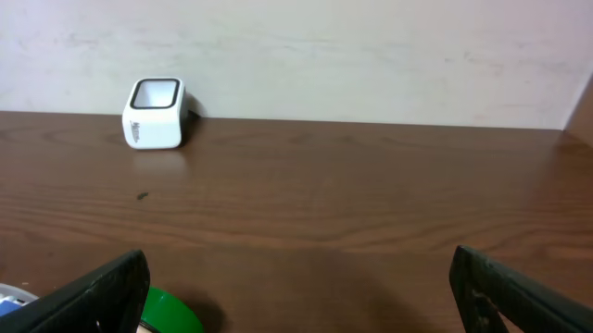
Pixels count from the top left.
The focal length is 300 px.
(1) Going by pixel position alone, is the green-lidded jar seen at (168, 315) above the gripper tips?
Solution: no
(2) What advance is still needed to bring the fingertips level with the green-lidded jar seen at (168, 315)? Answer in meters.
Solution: 0.061 m
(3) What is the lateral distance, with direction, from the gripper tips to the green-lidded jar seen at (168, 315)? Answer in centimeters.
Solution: 8.0 cm left
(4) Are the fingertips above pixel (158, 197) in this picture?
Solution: no
